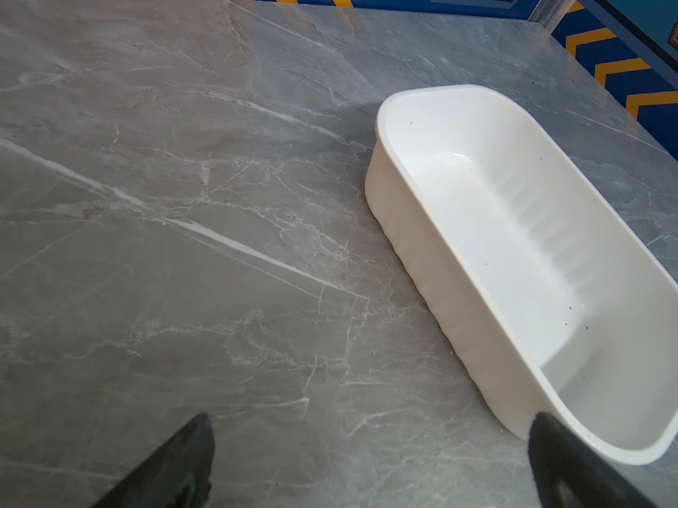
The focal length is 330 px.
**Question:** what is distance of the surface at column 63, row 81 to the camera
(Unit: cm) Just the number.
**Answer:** 24.7

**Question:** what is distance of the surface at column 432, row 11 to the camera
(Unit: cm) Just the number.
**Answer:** 48.7

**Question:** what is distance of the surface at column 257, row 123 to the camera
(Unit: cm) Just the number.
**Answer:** 27.3

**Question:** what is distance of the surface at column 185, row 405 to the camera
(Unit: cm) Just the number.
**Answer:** 17.2

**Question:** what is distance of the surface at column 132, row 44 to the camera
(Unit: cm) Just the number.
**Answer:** 28.0

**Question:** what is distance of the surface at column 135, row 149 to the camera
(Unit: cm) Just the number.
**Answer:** 23.5

